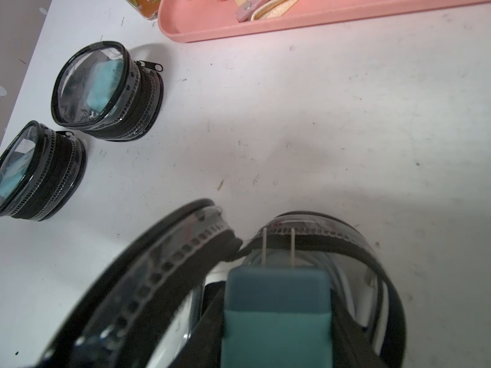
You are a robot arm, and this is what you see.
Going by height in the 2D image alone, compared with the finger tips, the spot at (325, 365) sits lower.
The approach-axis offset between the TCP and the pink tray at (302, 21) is 4.5 inches.
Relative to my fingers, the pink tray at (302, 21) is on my right.
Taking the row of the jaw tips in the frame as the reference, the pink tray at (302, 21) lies above it.
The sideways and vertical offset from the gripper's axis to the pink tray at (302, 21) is 0.7 inches right and 4.6 inches up.
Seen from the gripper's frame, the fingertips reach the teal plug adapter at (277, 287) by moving 0.0 inches left, 0.8 inches up and 0.4 inches back.
